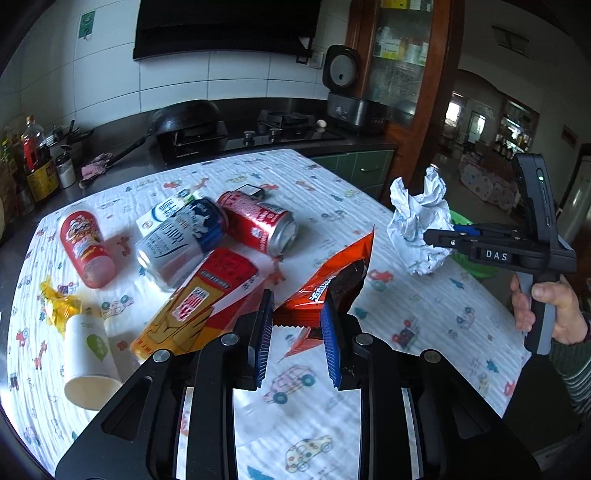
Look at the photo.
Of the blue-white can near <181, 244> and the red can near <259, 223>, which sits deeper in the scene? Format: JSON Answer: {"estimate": "red can"}
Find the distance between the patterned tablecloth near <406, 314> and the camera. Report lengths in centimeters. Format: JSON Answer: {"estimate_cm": 25.8}
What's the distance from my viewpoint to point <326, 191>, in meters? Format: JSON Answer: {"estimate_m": 0.480}
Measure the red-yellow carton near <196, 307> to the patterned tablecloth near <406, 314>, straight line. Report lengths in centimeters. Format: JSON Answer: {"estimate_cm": 24.4}
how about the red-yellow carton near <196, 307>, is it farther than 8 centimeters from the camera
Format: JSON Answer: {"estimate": true}
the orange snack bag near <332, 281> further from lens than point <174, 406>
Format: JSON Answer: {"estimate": true}
